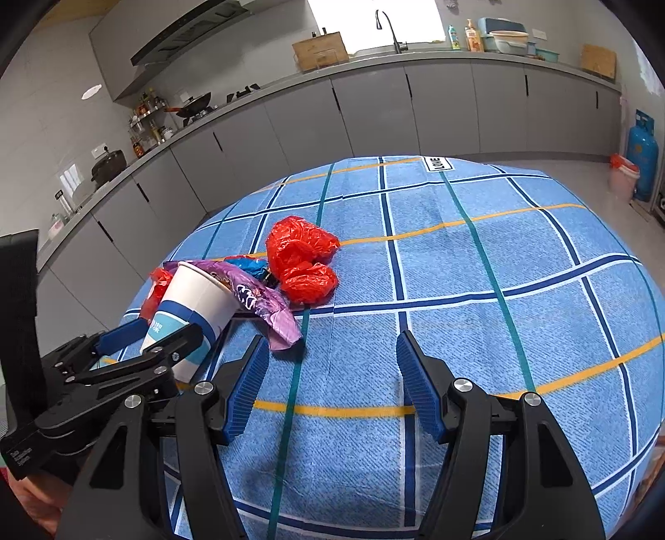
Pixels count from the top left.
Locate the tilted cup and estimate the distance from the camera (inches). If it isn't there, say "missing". [195, 308], 7.0 inches
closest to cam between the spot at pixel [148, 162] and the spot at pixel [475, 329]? Should be the spot at pixel [475, 329].
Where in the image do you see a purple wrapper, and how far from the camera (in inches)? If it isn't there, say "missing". [266, 305], 7.0 inches
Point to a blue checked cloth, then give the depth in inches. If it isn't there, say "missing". [457, 353], 5.7 inches
